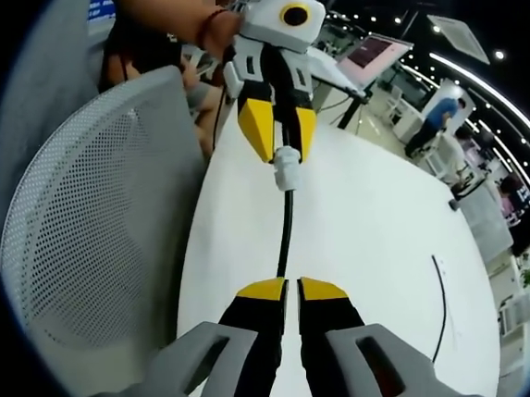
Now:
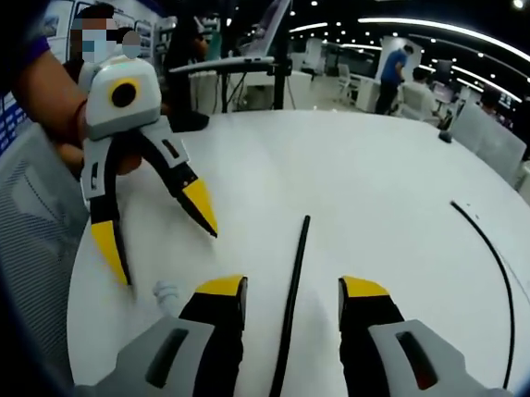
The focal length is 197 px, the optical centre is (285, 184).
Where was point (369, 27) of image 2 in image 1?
[436, 64]
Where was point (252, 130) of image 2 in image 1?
[330, 146]
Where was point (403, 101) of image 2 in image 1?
[436, 148]
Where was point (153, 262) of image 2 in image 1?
[276, 230]
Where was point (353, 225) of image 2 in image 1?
[377, 244]
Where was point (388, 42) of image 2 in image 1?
[447, 85]
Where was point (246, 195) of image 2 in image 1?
[329, 203]
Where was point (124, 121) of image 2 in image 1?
moved
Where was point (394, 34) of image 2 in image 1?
[456, 82]
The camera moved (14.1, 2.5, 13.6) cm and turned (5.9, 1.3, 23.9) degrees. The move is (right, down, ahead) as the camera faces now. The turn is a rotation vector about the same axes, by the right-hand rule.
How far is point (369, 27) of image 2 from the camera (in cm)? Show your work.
Match in image 1: (436, 64)
Lens distortion: too large to triangulate
Depth by eye ~ 393.5 cm
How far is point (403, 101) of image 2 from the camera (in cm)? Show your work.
Match in image 1: (436, 148)
Lens distortion: too large to triangulate
Depth by eye ~ 224.3 cm
